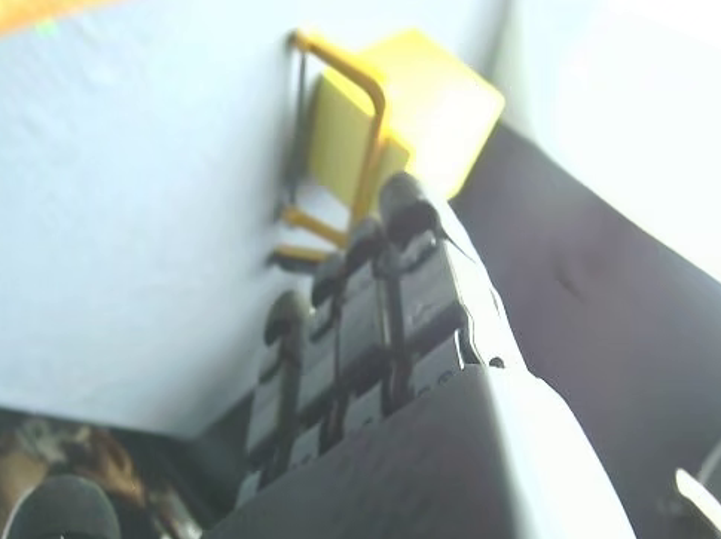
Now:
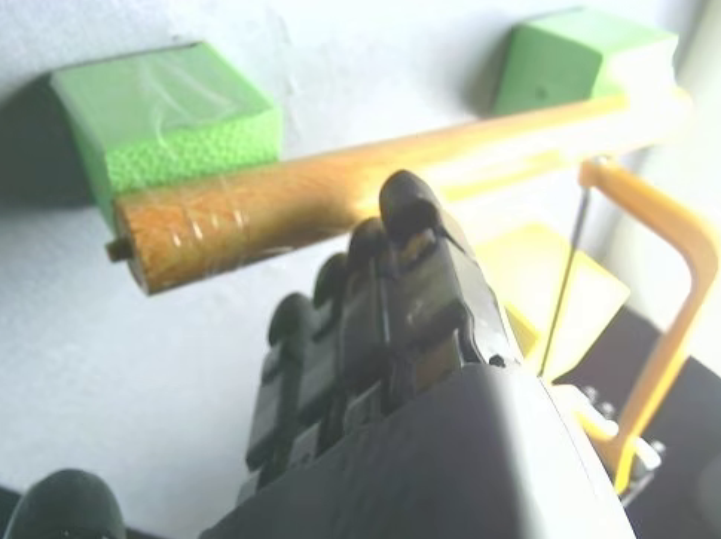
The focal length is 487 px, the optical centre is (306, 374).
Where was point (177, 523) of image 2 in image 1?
[64, 396]
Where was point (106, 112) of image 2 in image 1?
out of view
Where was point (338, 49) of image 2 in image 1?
out of view
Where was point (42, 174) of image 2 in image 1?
out of view
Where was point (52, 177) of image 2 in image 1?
out of view
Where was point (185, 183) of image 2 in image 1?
out of view
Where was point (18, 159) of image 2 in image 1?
out of view
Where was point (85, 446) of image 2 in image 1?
out of view
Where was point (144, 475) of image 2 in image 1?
[6, 348]
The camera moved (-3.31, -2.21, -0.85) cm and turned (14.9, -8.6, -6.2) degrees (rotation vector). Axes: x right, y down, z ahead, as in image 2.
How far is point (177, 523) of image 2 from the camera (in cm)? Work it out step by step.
Match in image 1: (64, 396)
Lens distortion: small
With the camera's turn undone = (64, 396) rotated by (-14.9, 8.6, 6.2) degrees = (135, 499)
Disparity in x = 135 - 177 = -42 px
Pixels from centre = 135 - 306 = -171 px
Depth = (focal length * move right - pixels from centre * move ahead) / disparity = (487 * (-3.31) - (-171) * (-0.85)) / (-42) = (-1611.97 - 145.35) / (-42) = -1757.32 / (-42) = 41.8 cm
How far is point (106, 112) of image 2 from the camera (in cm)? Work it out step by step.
Match in image 1: out of view, so can't triangulate
Estimated depth ≈ 14.6 cm
